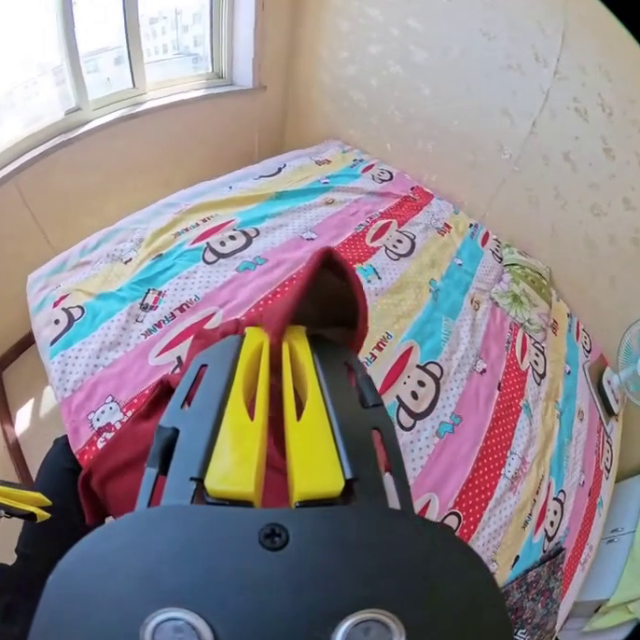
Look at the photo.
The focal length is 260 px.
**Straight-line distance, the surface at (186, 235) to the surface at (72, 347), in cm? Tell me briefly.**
About 43.9 cm.

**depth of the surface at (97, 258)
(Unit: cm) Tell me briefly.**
56.4 cm from the camera.

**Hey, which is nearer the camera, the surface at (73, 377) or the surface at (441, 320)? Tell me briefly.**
The surface at (73, 377) is closest.

